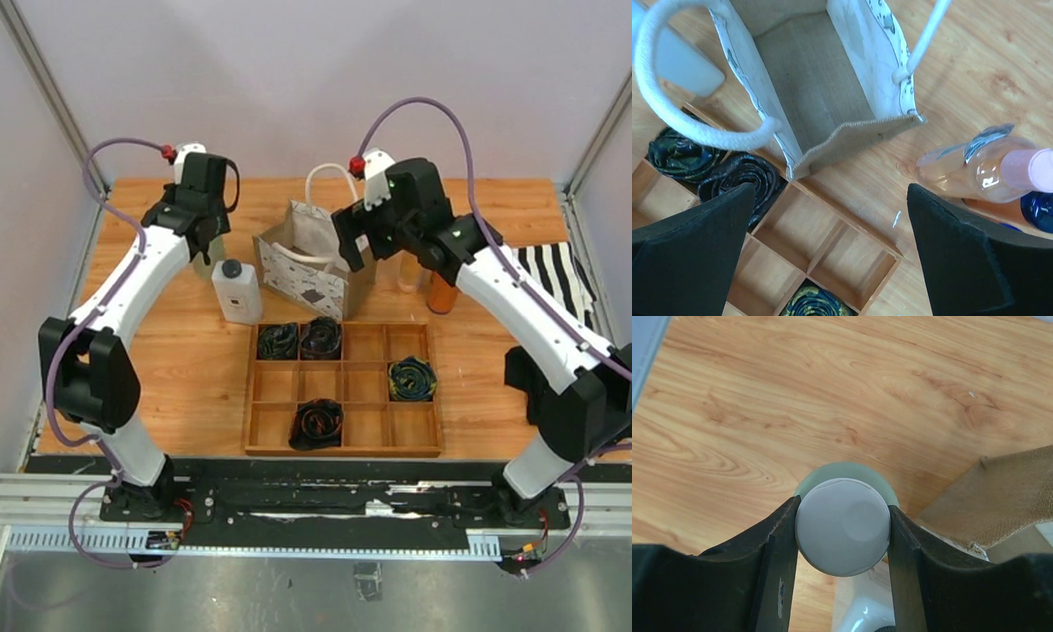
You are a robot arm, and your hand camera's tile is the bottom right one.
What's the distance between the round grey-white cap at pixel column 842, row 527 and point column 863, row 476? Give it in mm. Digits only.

35

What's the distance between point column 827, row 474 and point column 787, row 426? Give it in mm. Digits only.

214

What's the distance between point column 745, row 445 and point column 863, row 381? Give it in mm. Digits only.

179

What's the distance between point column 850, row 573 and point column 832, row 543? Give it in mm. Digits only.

16

